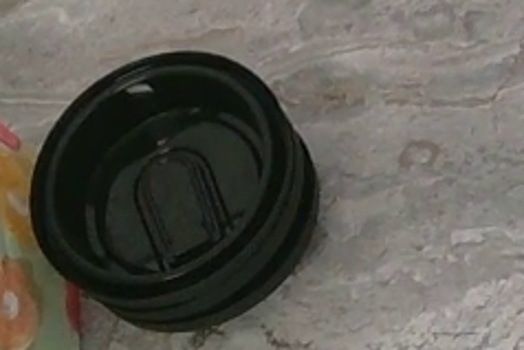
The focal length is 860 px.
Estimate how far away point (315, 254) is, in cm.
30.2
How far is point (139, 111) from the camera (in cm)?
30.8
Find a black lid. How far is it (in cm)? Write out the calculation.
Pixel: (175, 192)
Edge pixels: (81, 96), (274, 289)
Size in the image = sqrt((274 - 81)**2 + (289 - 96)**2) = 273 px
Actual size ~ 9.6 cm
Depth = focal length * actual size / size in the image = 860 * 9.6 / 273 = 30.2 cm
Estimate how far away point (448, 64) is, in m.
0.317
